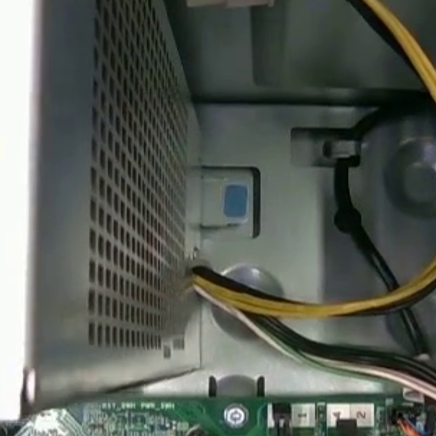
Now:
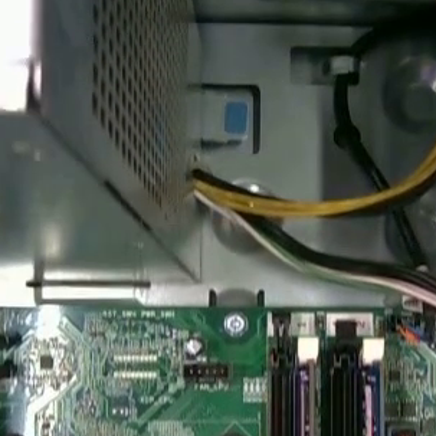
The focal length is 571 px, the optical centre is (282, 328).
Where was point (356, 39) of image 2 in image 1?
[357, 121]
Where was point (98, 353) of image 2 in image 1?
out of view
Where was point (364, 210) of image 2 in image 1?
[367, 310]
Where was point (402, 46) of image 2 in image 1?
[403, 127]
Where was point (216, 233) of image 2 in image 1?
[215, 317]
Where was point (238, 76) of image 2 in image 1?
[238, 159]
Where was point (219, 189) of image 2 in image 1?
[219, 286]
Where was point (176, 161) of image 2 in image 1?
[175, 278]
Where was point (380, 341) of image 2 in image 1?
out of view
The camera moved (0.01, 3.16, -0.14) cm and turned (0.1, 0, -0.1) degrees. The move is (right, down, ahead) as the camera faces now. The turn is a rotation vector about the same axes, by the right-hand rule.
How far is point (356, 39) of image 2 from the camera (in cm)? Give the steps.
In image 1: (357, 121)
Lens distortion: small
With the camera's turn undone = (357, 121) rotated by (-0.1, 0, 0.1) degrees = (357, 122)
Shift in y = 122 - 39 = 83 px
Pixels from centre = 122 - 328 = -206 px
Depth = (focal length × move down - pixels from centre × move ahead) / shift = (571 × 3.16 - (-206) × (-0.14)) / 83 = (1804.36 - 28.84) / 83 = 1775.52 / 83 = 21.4 cm
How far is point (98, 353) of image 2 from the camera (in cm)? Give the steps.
In image 1: out of view, so can't triangulate
Depth ≈ 19.7 cm
